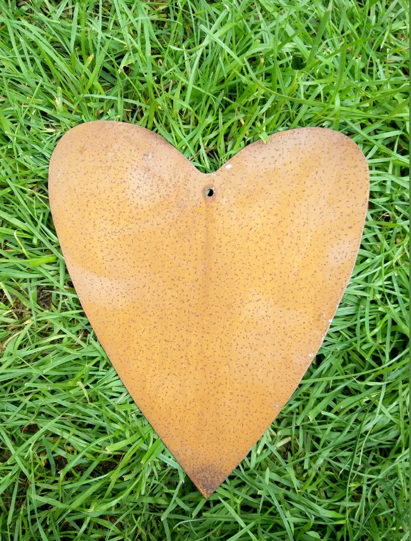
- object width the rust heart (cm): 26.5
